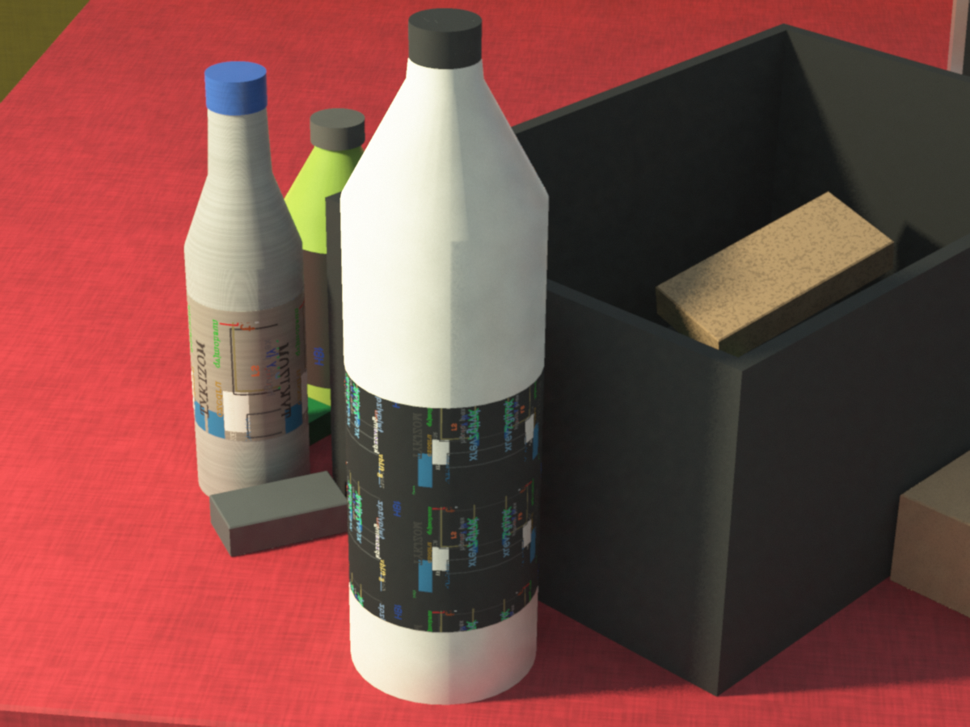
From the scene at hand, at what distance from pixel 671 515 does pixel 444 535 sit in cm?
10.6

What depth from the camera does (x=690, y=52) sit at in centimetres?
174.7

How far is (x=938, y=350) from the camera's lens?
1.016 m

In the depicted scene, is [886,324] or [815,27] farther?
[815,27]

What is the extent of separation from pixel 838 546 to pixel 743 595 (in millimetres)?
76

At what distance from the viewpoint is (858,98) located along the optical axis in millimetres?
1260

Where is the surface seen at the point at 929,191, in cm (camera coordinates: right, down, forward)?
(26.3, -10.2, 124.7)

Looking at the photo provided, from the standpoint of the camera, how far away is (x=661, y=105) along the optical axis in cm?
121.3

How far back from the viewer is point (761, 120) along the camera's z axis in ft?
4.243

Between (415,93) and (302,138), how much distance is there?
72.3 centimetres

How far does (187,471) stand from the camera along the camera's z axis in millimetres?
1142

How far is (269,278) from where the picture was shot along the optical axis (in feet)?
3.455

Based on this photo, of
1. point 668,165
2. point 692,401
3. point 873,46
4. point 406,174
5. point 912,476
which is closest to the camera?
point 406,174

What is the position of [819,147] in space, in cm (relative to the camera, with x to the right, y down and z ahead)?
(20.5, -13.3, 129.3)

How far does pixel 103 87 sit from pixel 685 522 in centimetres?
86.4

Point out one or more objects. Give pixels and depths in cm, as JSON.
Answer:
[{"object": "box", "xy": [775, 277], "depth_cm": 118.5}]

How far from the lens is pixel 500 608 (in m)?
0.947

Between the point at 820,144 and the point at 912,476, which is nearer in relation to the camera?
the point at 912,476
